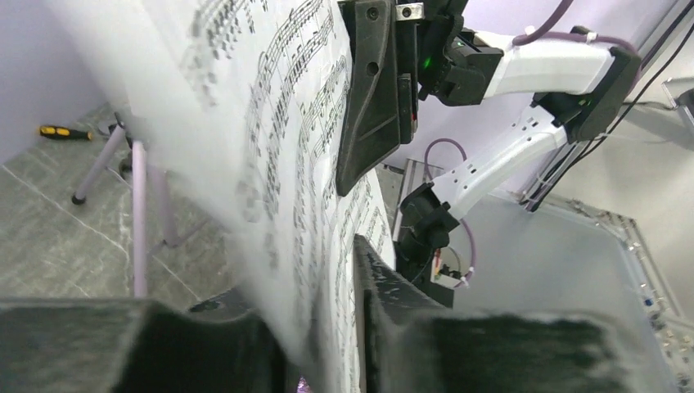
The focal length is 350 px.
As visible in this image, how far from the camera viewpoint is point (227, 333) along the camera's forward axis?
0.200 ft

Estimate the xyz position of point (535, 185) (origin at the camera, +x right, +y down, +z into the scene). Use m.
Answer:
(0.426, -0.030, 0.790)

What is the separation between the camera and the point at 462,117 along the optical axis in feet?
2.502

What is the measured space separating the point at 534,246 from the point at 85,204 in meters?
0.859

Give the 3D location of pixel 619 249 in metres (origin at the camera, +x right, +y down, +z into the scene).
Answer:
(0.616, 0.114, 0.785)

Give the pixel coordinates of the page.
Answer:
[286, 163]

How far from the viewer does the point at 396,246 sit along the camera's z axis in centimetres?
62.9

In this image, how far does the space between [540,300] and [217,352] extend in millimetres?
711

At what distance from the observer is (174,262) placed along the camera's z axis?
55.8 centimetres

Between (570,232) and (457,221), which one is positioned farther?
(570,232)

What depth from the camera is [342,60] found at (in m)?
0.210

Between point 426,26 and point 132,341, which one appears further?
point 426,26

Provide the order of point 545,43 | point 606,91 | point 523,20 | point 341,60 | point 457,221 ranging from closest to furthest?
point 341,60, point 545,43, point 606,91, point 457,221, point 523,20

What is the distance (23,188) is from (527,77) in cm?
79.5

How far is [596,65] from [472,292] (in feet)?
1.279

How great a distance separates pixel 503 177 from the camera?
0.520 metres

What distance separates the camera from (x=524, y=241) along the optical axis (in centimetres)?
74.0

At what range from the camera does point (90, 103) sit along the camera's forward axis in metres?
0.770
